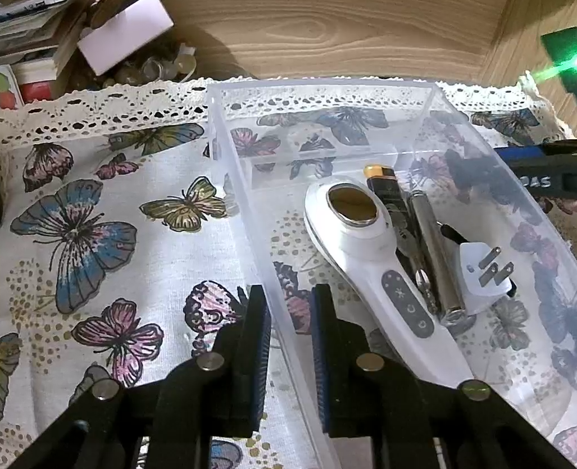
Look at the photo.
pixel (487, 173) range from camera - 18.8 cm
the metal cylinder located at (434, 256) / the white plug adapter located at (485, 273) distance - 3.3 cm
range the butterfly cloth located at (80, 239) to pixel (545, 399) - 31.1 cm
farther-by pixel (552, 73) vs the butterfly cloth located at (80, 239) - 11.5 cm
